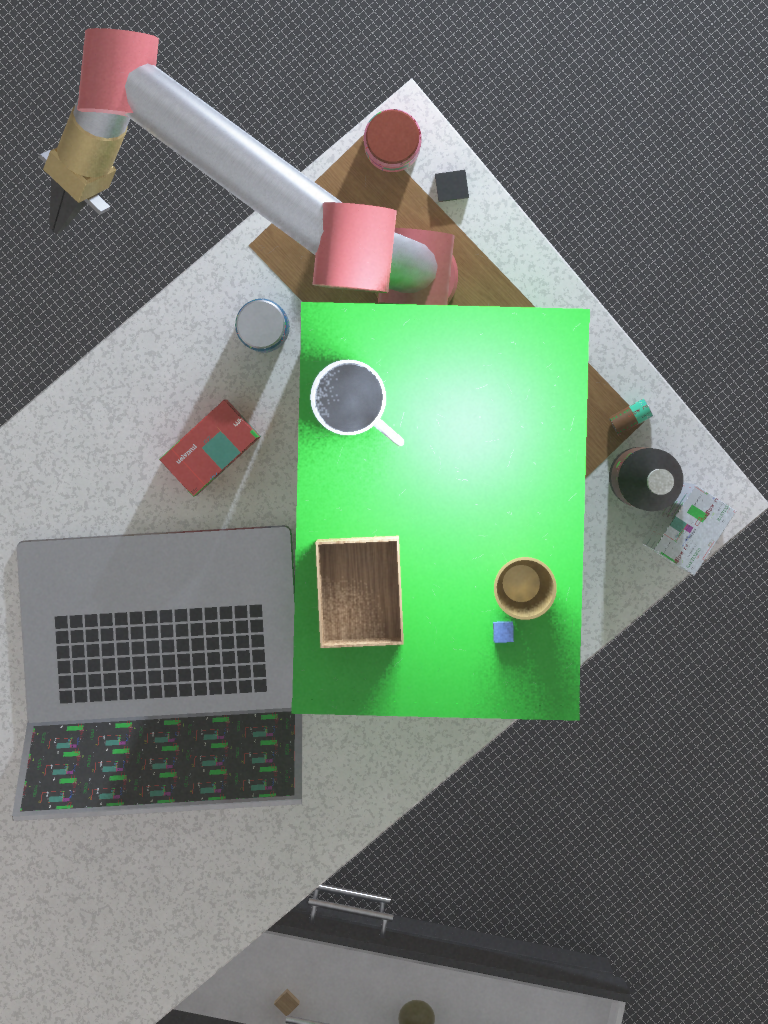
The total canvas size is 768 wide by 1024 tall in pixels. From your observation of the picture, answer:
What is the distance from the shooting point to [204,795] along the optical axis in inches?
137.60

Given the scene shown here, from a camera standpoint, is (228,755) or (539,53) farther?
(539,53)

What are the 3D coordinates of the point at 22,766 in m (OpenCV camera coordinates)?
(-0.447, 0.315, 3.577)

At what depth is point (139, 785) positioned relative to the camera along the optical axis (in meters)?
3.523

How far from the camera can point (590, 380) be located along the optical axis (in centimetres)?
366.5

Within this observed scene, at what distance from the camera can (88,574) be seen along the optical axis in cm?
366.2

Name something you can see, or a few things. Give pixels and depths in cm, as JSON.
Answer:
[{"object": "battery", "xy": [630, 416], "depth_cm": 364.0}, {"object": "box", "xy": [210, 447], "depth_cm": 359.6}]

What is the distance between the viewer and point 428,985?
4.224 metres

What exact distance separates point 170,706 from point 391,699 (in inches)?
23.69

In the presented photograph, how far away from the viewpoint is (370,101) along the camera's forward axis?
175.46 inches

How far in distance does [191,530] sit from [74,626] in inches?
7.54

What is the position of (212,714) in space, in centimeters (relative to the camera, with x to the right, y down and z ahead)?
(-21.7, 25.6, 366.3)

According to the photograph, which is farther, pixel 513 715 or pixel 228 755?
pixel 228 755

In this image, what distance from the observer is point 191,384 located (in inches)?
144.36

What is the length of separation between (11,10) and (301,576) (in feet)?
5.379

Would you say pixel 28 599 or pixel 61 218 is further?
pixel 28 599

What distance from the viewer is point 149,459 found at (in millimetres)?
3670

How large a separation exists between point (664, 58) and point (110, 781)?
1.578 metres
